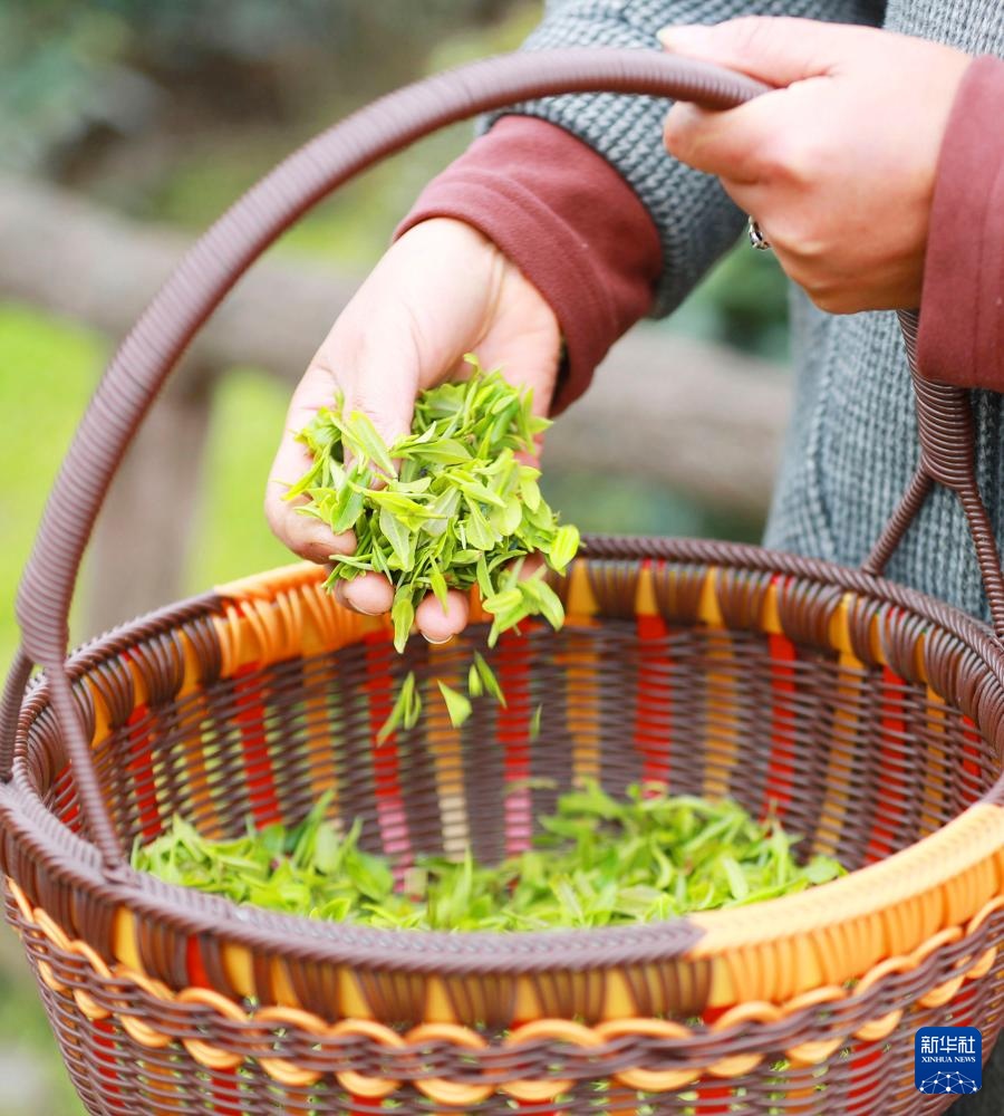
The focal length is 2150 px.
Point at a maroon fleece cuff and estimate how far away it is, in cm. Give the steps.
Location: (556, 232)
Edge pixels: (482, 136), (629, 326)
Apparent size = sqrt((629 - 482)^2 + (326 - 136)^2) = 240 px
Physical size ≈ 9.5 cm
Depth = focal length * physical size / apparent size = 2150 * 9.5 / 240 = 85.1 cm
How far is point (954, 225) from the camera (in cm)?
70.1
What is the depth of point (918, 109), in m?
0.702
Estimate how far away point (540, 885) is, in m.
0.869
